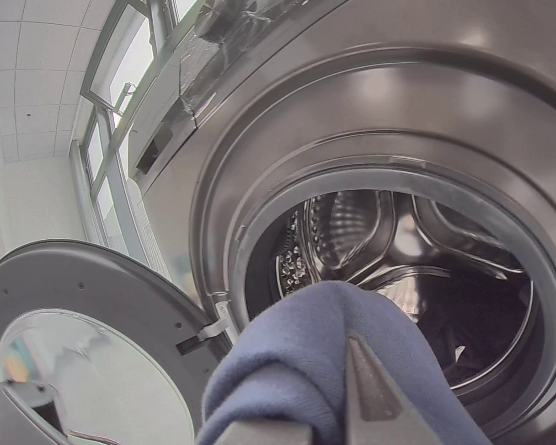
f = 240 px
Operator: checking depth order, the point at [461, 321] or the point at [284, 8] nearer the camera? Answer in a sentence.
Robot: Of the point at [461, 321] and the point at [284, 8], the lower depth value goes to the point at [284, 8].
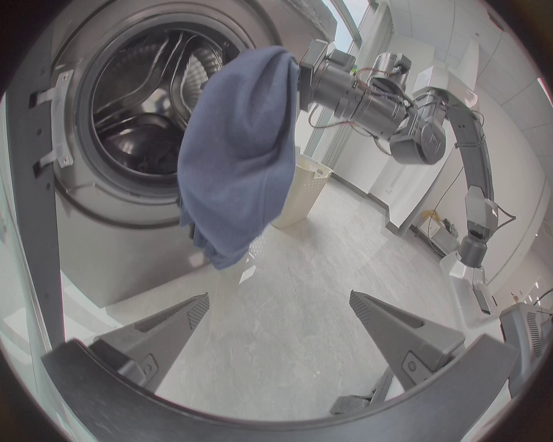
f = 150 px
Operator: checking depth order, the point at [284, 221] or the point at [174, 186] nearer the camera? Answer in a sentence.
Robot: Of the point at [284, 221] and the point at [174, 186], the lower depth value goes to the point at [174, 186].
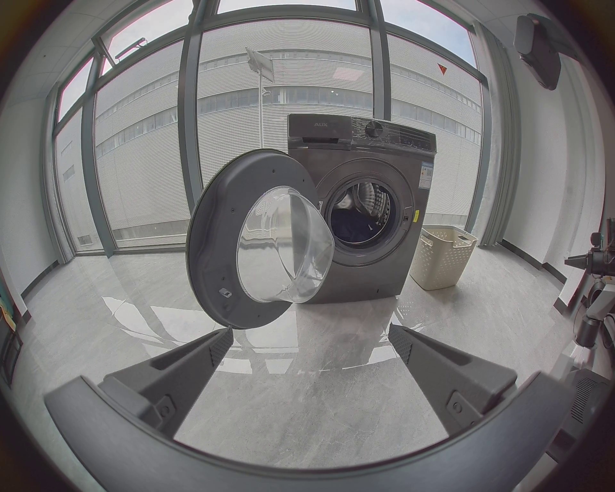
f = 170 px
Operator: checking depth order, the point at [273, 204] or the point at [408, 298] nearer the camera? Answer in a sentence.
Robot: Of the point at [273, 204] and the point at [408, 298], the lower depth value goes to the point at [273, 204].
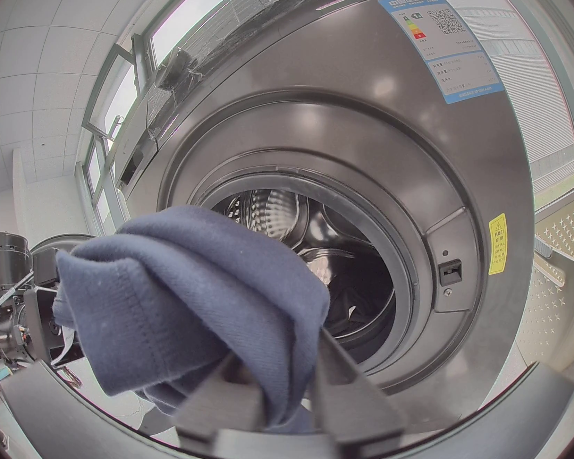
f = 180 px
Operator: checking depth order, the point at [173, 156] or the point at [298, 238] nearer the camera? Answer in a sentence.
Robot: Of the point at [173, 156] and the point at [298, 238], the lower depth value goes to the point at [173, 156].
